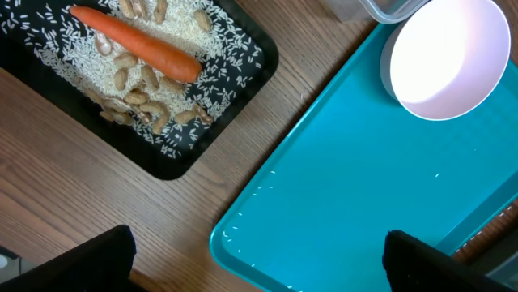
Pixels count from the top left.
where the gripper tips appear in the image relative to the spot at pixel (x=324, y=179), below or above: below
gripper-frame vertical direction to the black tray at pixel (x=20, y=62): up
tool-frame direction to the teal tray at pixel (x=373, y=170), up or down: down
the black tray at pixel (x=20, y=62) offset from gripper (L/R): left 24 cm
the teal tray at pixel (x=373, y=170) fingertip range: 28 cm
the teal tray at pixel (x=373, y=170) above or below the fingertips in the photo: above
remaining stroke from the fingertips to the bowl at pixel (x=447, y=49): 23 cm
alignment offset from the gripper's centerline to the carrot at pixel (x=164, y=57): left 9 cm, up 4 cm
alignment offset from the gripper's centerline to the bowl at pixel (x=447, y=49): right 21 cm, up 4 cm
